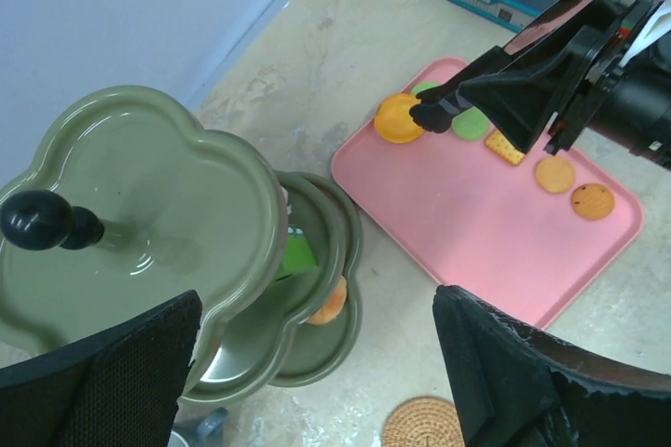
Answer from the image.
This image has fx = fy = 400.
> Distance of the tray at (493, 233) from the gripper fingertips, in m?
0.358 meters
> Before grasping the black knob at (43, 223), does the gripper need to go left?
yes
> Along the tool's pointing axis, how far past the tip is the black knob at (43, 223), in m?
0.041 meters
